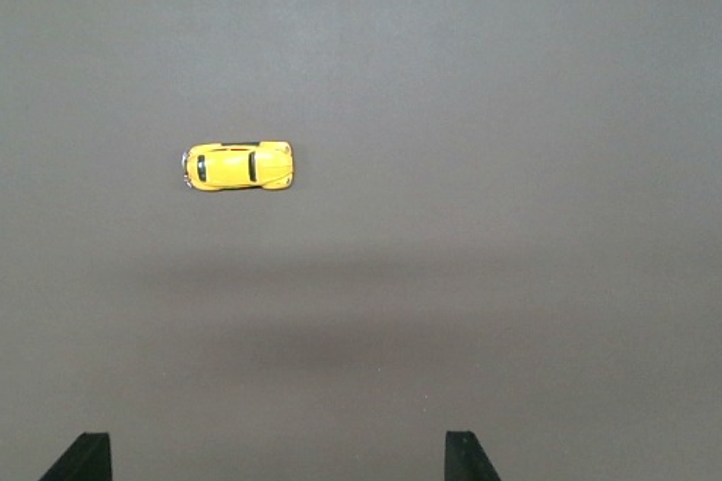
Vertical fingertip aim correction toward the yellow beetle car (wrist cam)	Up.
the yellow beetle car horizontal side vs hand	Left.
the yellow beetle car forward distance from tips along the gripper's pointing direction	39.7 centimetres.
